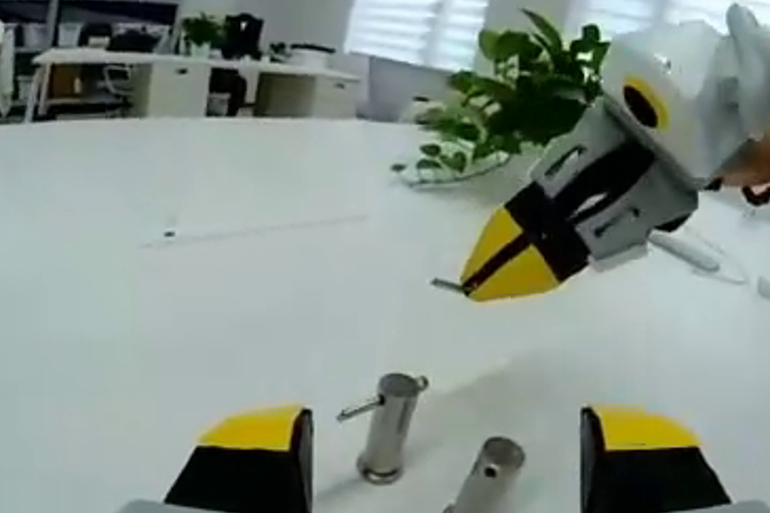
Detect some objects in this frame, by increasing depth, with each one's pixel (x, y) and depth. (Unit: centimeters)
metal cylinder: [391, 408], 19.2 cm
green potted plant: [539, 81], 77.4 cm
white desk: [176, 85], 248.2 cm

